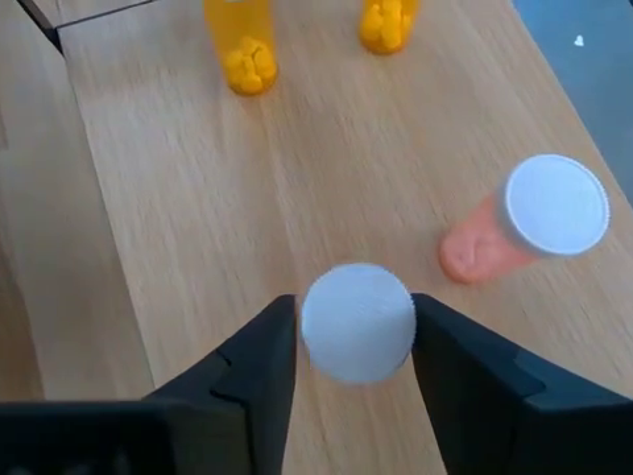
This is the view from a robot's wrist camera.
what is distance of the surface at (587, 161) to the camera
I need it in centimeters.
Around 17.4 cm.

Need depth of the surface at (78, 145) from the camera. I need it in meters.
Around 0.322 m.

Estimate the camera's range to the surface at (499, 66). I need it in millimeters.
Around 183 mm.

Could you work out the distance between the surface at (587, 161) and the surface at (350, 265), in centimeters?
Around 13.6 cm.

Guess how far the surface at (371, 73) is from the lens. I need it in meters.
Around 0.179 m.

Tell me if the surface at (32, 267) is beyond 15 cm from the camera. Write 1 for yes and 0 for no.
1

